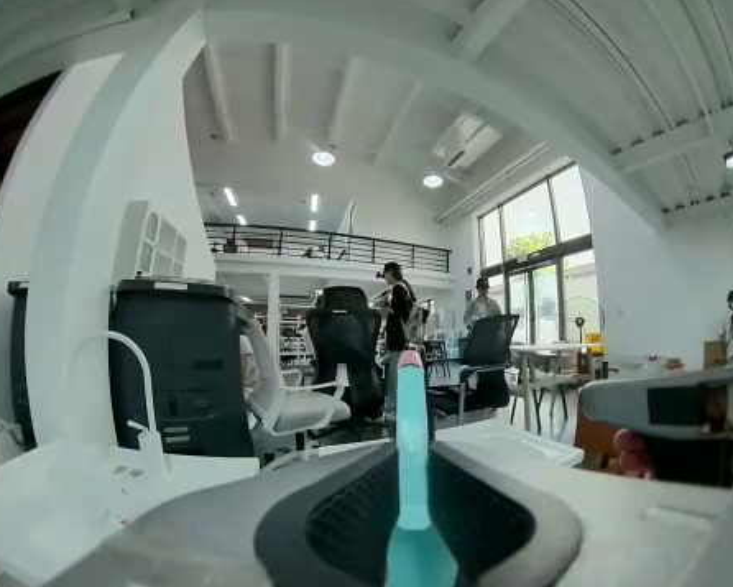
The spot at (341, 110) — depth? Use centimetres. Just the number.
448.3
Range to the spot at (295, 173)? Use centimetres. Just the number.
561.4
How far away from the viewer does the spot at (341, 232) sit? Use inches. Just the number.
243.3
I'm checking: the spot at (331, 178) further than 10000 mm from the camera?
Nope
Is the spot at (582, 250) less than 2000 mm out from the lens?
Nope
